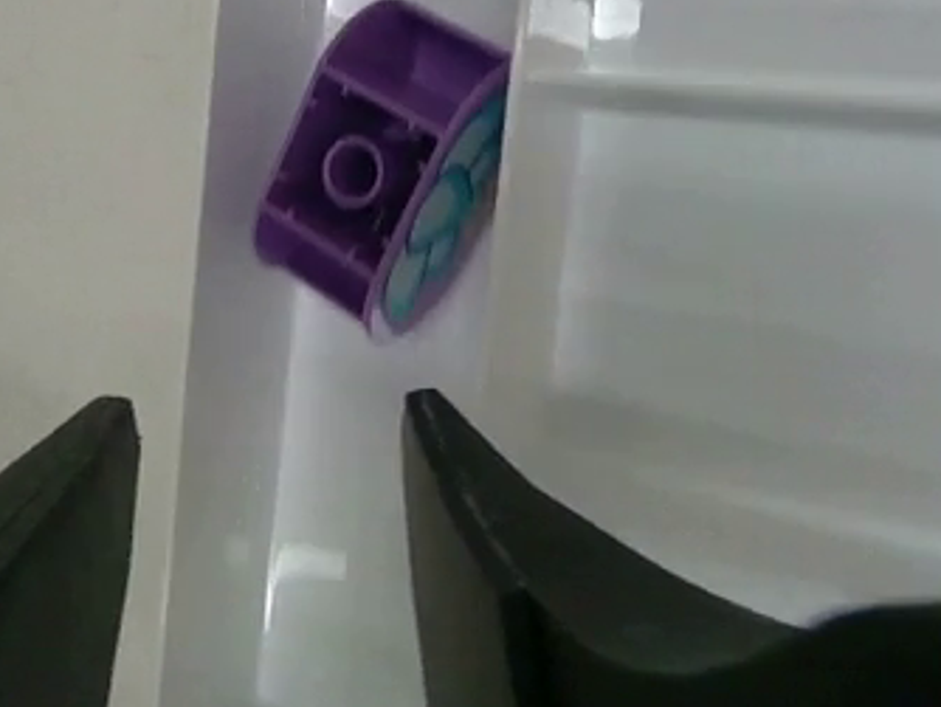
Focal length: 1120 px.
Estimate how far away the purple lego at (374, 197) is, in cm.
22.0
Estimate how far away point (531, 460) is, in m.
0.238
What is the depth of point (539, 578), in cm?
8.4
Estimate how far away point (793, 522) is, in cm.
21.2
